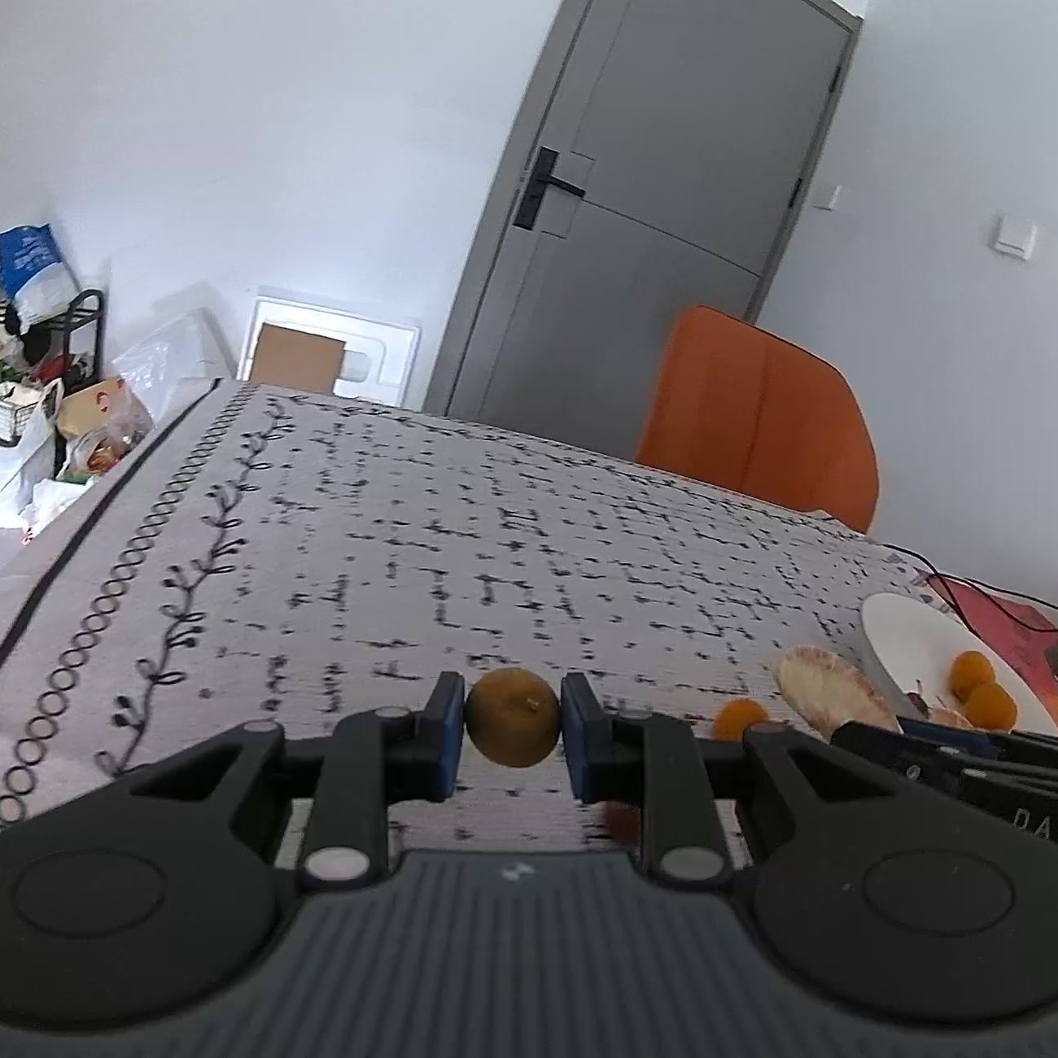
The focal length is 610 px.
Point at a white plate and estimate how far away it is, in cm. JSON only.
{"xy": [912, 644], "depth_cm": 36.5}
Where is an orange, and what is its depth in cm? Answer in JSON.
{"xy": [990, 706], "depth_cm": 29.9}
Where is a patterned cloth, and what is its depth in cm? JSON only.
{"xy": [293, 560], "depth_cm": 26.5}
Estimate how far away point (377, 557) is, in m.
0.287
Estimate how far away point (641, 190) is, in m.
1.452
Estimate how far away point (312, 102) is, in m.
1.197
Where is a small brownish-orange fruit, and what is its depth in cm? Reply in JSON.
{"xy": [514, 721], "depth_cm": 12.5}
